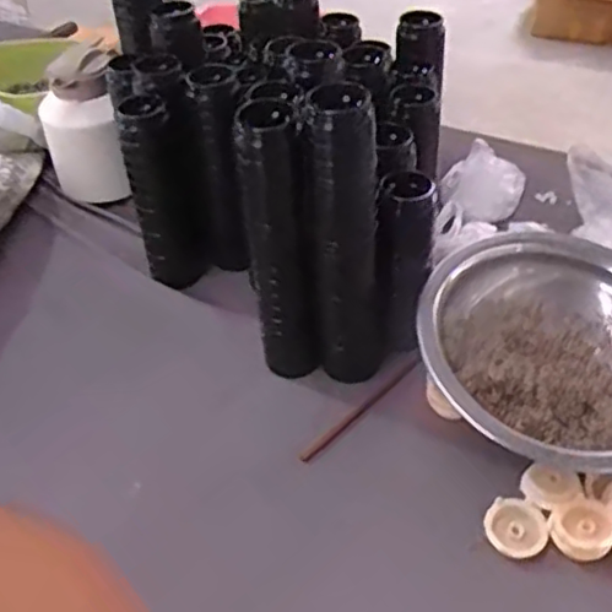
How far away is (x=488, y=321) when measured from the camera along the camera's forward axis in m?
0.861

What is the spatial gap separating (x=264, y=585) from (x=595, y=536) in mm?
316

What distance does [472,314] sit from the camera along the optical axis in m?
0.865

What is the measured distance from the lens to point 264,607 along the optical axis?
744 millimetres

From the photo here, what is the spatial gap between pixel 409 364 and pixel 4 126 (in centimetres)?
84.2

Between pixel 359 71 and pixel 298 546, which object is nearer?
pixel 298 546

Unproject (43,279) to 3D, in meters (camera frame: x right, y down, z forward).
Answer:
(-0.364, -0.039, 1.088)

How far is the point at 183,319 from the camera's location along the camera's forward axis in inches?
41.17

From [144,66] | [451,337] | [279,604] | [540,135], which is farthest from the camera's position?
[540,135]

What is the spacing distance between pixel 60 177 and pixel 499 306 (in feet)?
2.638

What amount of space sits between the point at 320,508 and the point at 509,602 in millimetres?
206

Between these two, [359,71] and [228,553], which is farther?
[359,71]

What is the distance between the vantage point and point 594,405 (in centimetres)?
78.5

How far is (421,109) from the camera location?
36.16 inches

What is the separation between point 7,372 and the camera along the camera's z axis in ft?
3.160

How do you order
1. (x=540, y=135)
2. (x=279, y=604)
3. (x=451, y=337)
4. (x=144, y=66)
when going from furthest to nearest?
(x=540, y=135) > (x=144, y=66) > (x=451, y=337) > (x=279, y=604)

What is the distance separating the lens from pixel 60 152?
1.280 m

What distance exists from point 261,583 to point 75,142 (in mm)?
787

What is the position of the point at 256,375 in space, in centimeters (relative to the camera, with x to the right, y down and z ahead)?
(-6.0, 8.5, 96.2)

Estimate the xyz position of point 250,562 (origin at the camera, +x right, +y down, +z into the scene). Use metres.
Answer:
(-0.053, 0.248, 0.779)

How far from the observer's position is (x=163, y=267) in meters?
1.086

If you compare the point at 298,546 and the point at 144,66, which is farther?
the point at 144,66

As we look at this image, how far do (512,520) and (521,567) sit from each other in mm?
44
